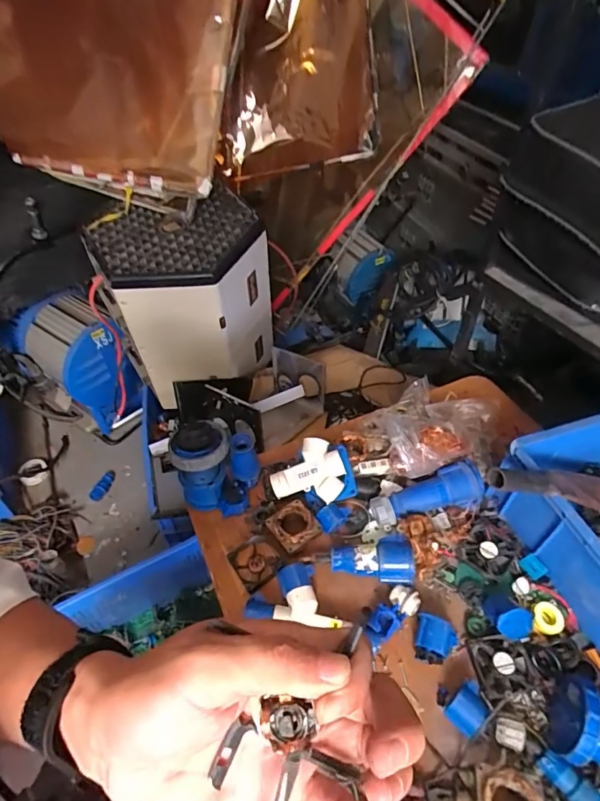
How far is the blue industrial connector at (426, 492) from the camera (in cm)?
85.9
